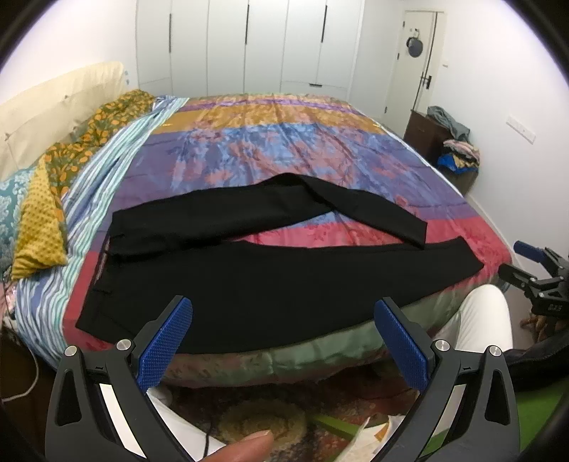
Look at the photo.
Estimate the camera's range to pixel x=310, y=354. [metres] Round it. 0.30 m
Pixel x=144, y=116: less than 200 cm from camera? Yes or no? Yes
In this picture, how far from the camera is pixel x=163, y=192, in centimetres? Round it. 54 cm
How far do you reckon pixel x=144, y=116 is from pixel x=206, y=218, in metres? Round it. 0.92 m
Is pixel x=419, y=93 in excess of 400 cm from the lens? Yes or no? No
